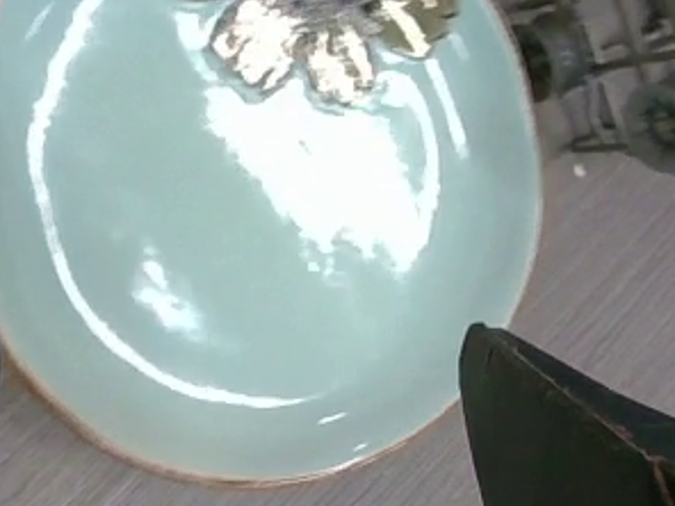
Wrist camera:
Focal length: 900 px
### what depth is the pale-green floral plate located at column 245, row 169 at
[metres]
0.289 m

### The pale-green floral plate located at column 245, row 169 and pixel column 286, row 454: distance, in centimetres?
9.2 cm

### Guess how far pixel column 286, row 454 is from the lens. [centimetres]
28.6 cm

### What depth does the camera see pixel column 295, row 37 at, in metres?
0.293 m

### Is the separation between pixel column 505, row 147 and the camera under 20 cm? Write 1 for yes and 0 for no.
0

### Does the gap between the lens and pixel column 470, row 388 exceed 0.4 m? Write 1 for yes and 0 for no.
0

